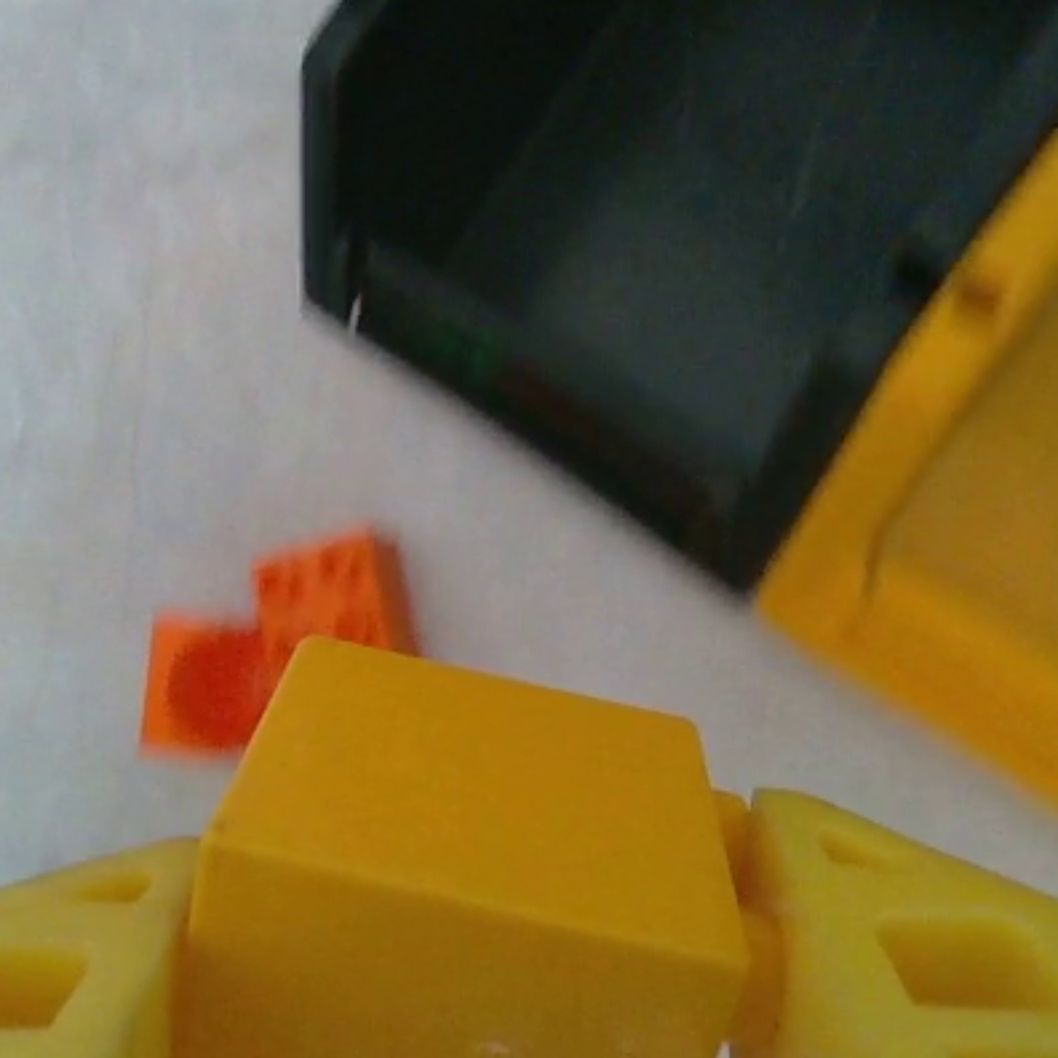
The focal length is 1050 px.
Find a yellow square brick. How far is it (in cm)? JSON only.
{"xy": [468, 909], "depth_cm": 6.8}
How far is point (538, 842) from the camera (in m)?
0.073
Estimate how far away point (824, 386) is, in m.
0.162
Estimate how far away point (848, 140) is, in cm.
23.6
